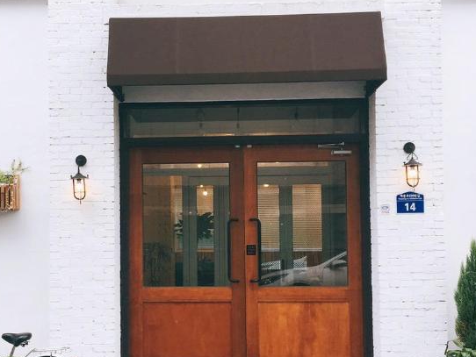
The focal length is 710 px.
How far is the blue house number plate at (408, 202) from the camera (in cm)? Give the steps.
Opposite edges: (396, 202), (424, 202)
Physical size ≈ 29.6 cm
Size in pixels = 424 - 396 = 28 px
Depth = focal length * physical size / size in pixels = 710 * 29.6 / 28 = 750.6 cm
